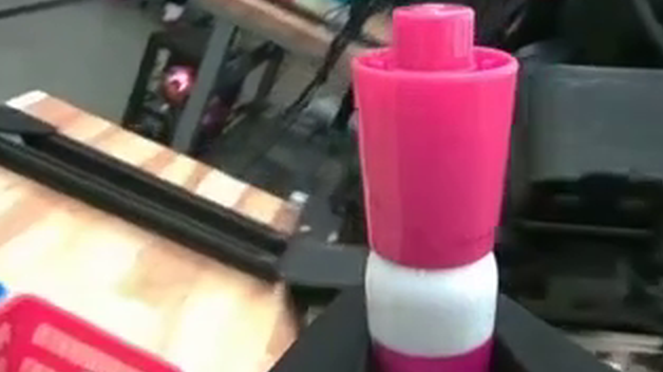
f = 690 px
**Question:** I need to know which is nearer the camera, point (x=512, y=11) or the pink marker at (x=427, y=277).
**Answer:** pink marker at (x=427, y=277)

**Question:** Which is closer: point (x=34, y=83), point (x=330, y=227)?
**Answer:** point (x=330, y=227)

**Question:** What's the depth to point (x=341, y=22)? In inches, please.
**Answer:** 82.4

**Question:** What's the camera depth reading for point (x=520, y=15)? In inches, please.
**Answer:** 11.5

